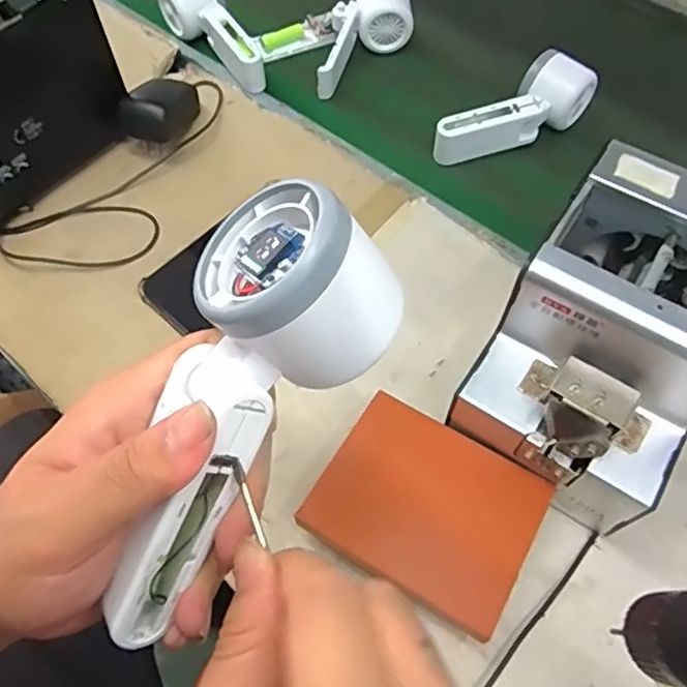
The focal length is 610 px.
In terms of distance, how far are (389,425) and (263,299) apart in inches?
9.23

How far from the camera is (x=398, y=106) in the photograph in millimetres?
713

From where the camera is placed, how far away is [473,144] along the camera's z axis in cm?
59.7

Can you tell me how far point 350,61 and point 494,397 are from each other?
487 millimetres

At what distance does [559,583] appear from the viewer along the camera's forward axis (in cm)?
39.5

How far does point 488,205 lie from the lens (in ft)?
2.33

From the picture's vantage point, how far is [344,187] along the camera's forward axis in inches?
22.45

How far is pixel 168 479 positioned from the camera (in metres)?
0.18

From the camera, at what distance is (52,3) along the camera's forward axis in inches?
19.53

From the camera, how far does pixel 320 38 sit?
2.340 feet

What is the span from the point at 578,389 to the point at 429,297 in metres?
0.18

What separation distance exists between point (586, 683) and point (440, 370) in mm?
227

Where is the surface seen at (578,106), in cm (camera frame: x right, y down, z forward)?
(23.9, -24.1, 61.5)

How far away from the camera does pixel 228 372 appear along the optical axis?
0.20 meters

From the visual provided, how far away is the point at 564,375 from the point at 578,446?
4.3 cm

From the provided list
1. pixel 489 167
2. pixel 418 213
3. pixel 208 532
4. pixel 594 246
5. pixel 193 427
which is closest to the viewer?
pixel 193 427

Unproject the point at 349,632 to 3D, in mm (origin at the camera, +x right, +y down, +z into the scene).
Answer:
(1, 74, 154)

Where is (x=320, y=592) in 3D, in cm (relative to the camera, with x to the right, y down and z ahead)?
(-0.6, 6.7, 16.3)

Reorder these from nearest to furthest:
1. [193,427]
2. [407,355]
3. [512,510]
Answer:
1. [193,427]
2. [512,510]
3. [407,355]

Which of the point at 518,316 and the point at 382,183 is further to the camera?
the point at 382,183

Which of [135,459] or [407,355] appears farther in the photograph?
[407,355]

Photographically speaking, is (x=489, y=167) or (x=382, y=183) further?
(x=489, y=167)

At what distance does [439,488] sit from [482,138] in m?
0.37
